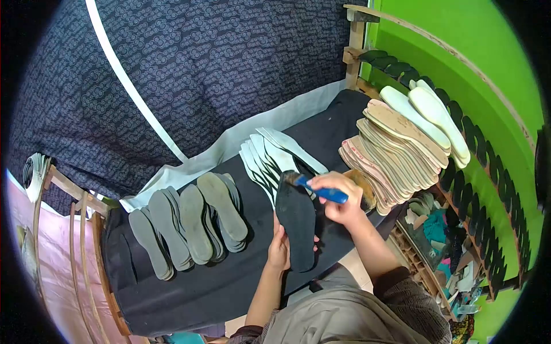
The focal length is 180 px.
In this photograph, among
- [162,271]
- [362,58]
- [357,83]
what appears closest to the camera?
[162,271]

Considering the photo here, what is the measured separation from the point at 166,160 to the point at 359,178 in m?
0.700

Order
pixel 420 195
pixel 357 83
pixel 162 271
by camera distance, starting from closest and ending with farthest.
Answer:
pixel 162 271
pixel 420 195
pixel 357 83

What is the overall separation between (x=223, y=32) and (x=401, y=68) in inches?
27.27

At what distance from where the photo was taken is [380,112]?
13.32 inches

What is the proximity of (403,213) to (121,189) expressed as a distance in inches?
50.02

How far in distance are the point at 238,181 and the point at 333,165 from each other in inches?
12.51

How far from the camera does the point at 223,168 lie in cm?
57.5

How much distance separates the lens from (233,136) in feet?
2.552

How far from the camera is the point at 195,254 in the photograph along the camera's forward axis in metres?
0.376

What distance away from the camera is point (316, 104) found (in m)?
0.902

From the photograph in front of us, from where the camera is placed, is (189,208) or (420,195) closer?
(189,208)

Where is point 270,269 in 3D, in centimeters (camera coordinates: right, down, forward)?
(-2.0, 21.3, 33.7)

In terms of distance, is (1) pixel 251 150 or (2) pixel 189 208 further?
(1) pixel 251 150

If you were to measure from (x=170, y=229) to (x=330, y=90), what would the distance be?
990mm

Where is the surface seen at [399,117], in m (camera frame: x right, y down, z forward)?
(0.282, -0.123, 0.336)

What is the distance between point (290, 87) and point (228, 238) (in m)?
0.660

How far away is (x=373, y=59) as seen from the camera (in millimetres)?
541

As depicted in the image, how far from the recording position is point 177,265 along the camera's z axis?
380 millimetres

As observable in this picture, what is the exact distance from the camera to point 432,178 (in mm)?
299

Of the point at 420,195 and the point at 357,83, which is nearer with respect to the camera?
the point at 420,195

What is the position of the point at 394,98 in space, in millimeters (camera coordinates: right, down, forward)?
(303, -189, 369)

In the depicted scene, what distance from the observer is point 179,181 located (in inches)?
28.84
